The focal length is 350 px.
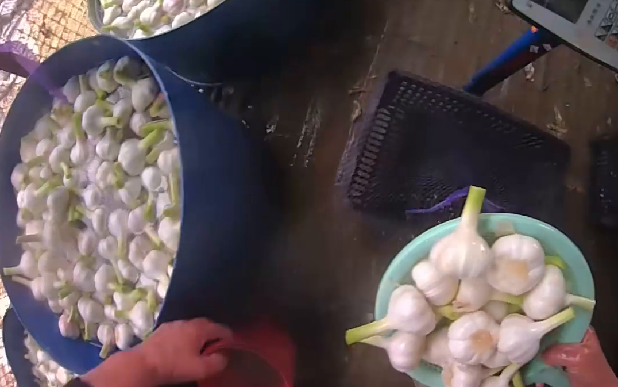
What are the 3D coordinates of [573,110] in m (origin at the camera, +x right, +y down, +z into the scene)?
(0.830, -0.282, 0.875)

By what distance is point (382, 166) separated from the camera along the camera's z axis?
82.9cm

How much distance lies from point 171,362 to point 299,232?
2.063 ft

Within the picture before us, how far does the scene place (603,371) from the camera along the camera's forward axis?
0.768 feet

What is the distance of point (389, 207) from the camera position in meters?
0.810

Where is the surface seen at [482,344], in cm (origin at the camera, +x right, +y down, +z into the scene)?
(15.3, 13.9, 27.3)

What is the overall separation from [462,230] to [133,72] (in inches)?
23.59

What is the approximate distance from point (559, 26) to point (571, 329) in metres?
0.386

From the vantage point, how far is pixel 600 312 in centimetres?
82.4

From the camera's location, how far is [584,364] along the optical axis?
25.1 cm

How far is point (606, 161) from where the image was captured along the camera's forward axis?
79.8cm

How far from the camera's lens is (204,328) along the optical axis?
391 millimetres

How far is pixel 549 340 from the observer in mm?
286

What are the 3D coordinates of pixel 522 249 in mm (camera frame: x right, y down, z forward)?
(174, 46, 249)

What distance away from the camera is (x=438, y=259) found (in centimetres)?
25.8
